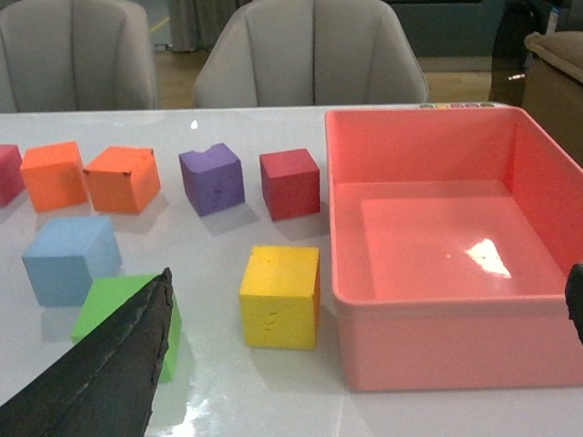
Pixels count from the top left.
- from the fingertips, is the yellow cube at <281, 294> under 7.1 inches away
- No
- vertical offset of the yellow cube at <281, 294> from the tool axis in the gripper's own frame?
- Down: 7.9 inches
